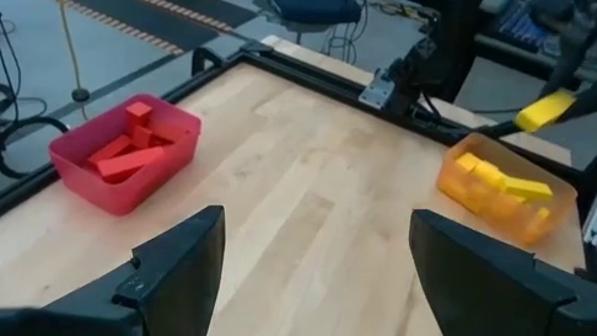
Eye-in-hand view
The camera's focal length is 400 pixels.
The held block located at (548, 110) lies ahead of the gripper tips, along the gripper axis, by 13 inches.
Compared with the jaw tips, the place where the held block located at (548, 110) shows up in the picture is higher.
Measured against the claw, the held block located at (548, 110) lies right.
